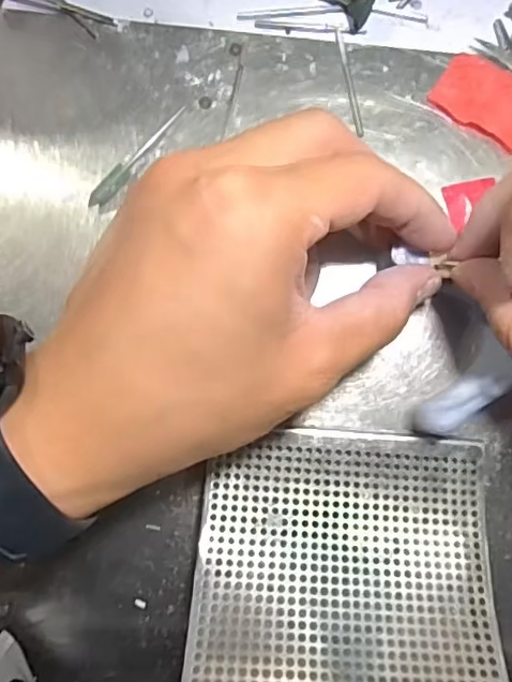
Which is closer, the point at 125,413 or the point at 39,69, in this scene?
the point at 125,413

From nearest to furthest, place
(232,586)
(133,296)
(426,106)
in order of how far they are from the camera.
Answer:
(133,296) → (232,586) → (426,106)

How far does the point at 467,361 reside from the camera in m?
0.224

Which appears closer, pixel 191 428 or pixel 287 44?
pixel 191 428

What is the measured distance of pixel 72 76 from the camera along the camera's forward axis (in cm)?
23.3

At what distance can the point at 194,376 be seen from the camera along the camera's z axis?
151 millimetres

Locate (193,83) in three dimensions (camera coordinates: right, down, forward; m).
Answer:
(-0.024, -0.099, 0.231)

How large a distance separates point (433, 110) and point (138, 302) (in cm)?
14.9

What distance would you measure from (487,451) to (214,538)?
104 mm

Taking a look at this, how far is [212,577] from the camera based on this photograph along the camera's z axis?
0.200 metres

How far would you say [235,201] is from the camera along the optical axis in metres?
0.144

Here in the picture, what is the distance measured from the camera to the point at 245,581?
0.201 m

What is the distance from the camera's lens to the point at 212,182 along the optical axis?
145 mm

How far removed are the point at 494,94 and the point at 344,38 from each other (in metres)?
0.062

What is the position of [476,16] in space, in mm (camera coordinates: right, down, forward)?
(87, -129, 232)

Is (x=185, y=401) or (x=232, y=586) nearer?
(x=185, y=401)

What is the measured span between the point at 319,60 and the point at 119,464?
170 mm

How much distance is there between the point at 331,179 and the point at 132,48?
4.80 inches

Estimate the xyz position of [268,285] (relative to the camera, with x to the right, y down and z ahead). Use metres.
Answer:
(0.003, -0.014, 0.149)

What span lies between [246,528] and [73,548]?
6.4 cm

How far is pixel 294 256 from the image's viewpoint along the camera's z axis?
153mm

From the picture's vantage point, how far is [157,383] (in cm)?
15.0

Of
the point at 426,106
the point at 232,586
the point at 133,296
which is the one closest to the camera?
the point at 133,296
